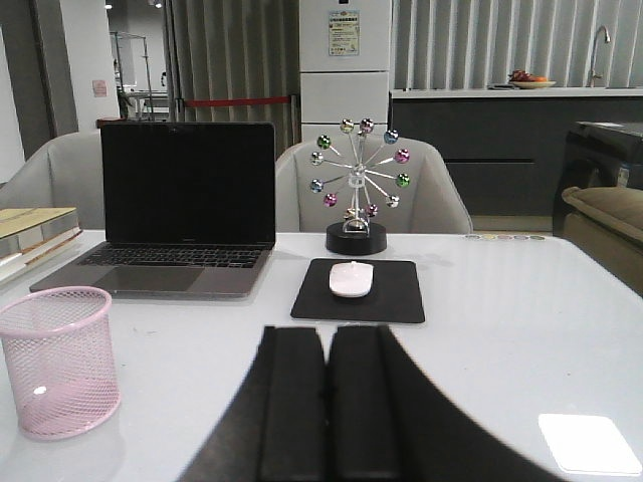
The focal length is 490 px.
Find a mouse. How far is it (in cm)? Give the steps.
Location: (352, 278)
Edge pixels: (329, 277), (371, 281)
Apparent size = √((371 − 329)² + (281 − 277)²) = 42 px
Actual size ≈ 5.7 cm
Depth = focal length × actual size / apparent size = 490 × 5.7 / 42 = 66.5 cm
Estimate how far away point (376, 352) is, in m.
0.106
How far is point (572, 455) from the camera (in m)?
0.380
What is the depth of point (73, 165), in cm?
123.3
